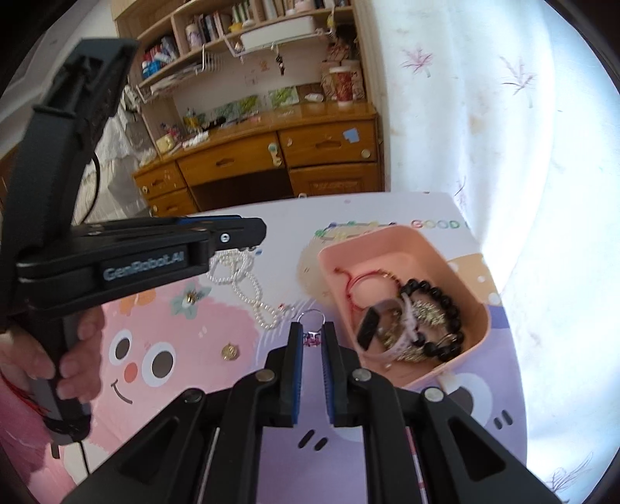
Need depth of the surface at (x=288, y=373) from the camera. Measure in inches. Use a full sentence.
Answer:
The camera sees the surface at (x=288, y=373) at a depth of 3.3 inches.
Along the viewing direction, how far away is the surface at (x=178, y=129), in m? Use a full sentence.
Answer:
The camera sees the surface at (x=178, y=129) at a depth of 1.104 meters.
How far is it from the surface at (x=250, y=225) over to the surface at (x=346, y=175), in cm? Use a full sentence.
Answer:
A string stretched from the surface at (x=250, y=225) to the surface at (x=346, y=175) would measure 75.9 centimeters.
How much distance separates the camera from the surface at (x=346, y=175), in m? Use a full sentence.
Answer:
The camera is separated from the surface at (x=346, y=175) by 0.821 meters.
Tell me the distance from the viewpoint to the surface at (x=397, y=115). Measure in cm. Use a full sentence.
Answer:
The surface at (x=397, y=115) appears at a camera distance of 36.5 centimeters.
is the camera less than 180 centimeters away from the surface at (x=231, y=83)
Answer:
yes
